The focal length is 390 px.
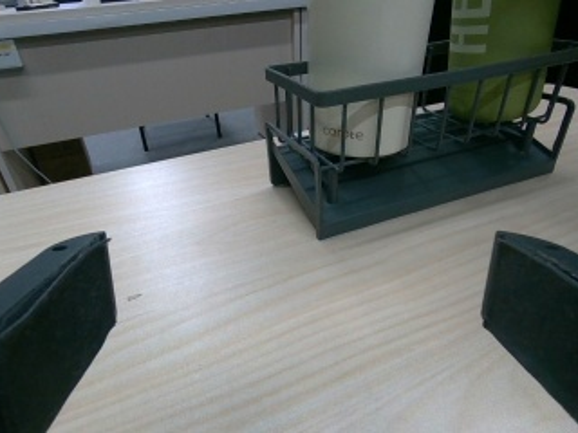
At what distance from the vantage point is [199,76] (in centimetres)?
144.5

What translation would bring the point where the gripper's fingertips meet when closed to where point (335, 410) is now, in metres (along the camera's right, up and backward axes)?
(0.017, -0.079, -0.061)

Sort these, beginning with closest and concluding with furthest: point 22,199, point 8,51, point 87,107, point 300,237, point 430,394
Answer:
1. point 430,394
2. point 300,237
3. point 22,199
4. point 8,51
5. point 87,107

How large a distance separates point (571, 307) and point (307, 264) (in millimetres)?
196

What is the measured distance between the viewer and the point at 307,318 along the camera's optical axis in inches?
8.73

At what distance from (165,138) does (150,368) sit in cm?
220.5

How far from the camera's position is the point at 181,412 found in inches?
6.88

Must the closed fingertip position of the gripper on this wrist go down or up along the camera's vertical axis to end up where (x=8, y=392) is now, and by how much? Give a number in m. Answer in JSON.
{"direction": "down", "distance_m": 0.019}

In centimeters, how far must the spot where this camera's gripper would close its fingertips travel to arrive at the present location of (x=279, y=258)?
15.5

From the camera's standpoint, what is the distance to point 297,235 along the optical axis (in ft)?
0.951

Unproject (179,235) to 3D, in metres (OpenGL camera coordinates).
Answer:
(-0.084, -0.015, -0.295)

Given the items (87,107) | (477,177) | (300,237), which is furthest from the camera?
(87,107)

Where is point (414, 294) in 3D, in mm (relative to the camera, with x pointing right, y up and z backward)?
(73, -46, -234)

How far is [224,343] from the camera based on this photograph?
20.7cm

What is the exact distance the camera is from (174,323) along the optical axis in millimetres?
220

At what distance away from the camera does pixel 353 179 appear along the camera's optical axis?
0.309 m

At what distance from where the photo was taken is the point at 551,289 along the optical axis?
0.074 m

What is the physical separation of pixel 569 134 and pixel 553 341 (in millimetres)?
455

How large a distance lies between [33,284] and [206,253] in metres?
0.210

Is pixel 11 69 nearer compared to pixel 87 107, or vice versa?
pixel 11 69

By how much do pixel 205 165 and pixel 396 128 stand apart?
20.6cm

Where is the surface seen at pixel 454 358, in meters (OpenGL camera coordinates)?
(0.081, -0.070, -0.197)

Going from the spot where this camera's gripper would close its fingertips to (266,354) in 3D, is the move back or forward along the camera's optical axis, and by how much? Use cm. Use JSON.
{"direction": "forward", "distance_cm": 8.7}

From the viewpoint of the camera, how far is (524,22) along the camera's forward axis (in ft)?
0.925

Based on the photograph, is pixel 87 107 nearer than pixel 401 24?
No

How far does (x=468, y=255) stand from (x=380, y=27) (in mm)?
155

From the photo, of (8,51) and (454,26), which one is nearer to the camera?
(454,26)
